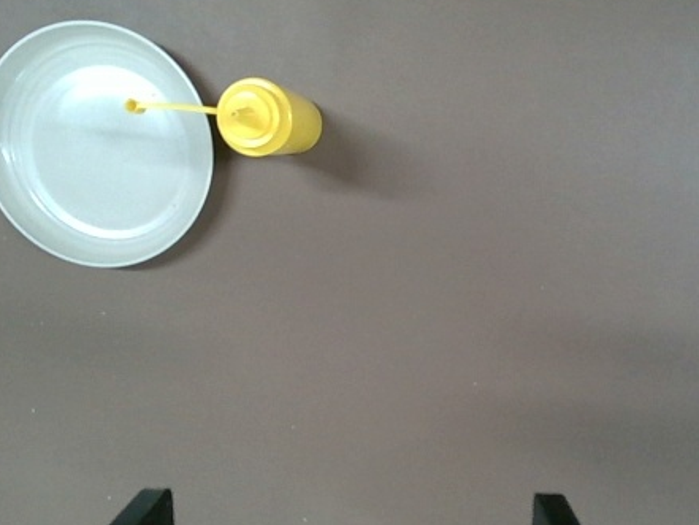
What distance is the beige plate located at <94, 148> from the camera at (cm)? Just the number.
=> 54.3
Point <679, 226> closer than the yellow squeeze bottle located at <270, 121>?
=> nope
Check whether the distance from the camera to point <360, 471> is below 35 cm.
=> nope
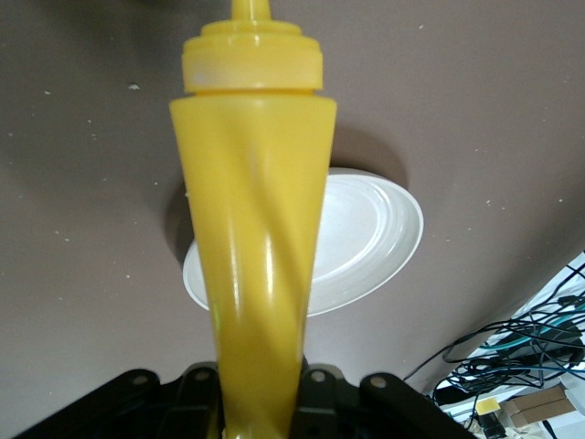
What distance is the yellow bottle located at <256, 229> from the camera at (cm)? Just the number.
=> 7.4
Point <378, 320> closer than point <100, 132>?
=> nope
Check whether the distance from the camera to point <569, 112> is below 10 cm.
=> nope
